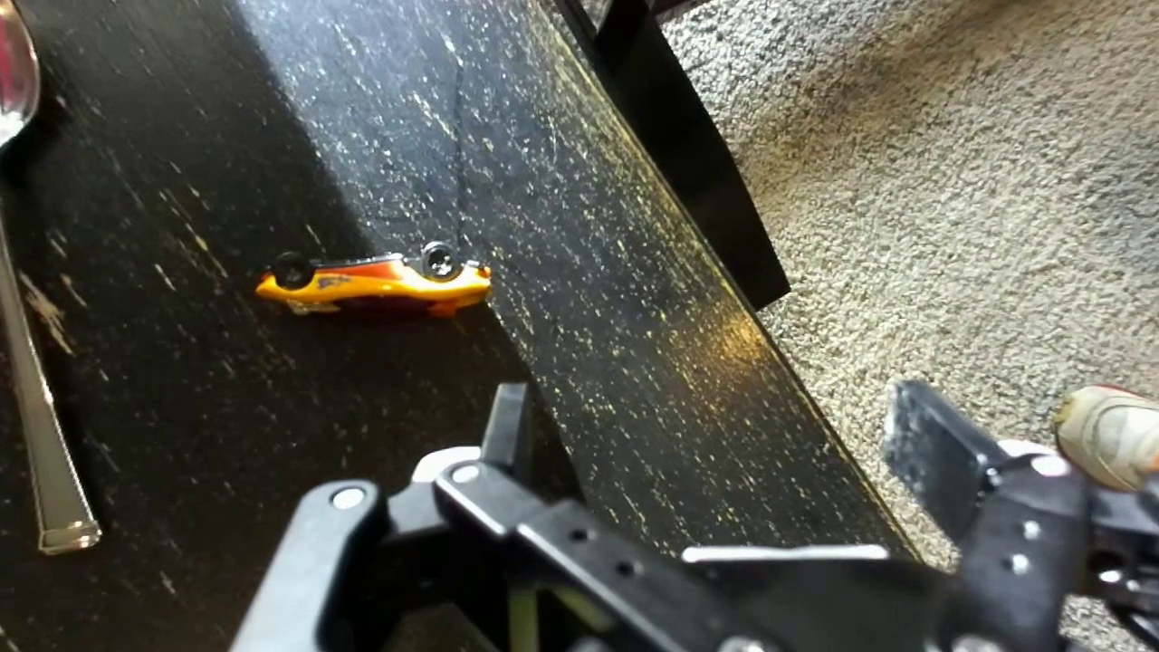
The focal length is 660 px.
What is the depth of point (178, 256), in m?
0.224
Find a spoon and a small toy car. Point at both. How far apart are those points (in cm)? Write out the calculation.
Spoon: pixel (41, 426), depth ≈ 21.1 cm
Small toy car: pixel (377, 282), depth ≈ 20.9 cm
Offset across the image ≈ 11.6 cm
Depth offset = 21.1 - 20.9 = 0.2 cm
Total distance = √(offset across the image² + depth offset²) = √(11.6² + 0.2²) = 11.6 cm
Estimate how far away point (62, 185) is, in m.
0.219
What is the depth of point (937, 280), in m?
0.762
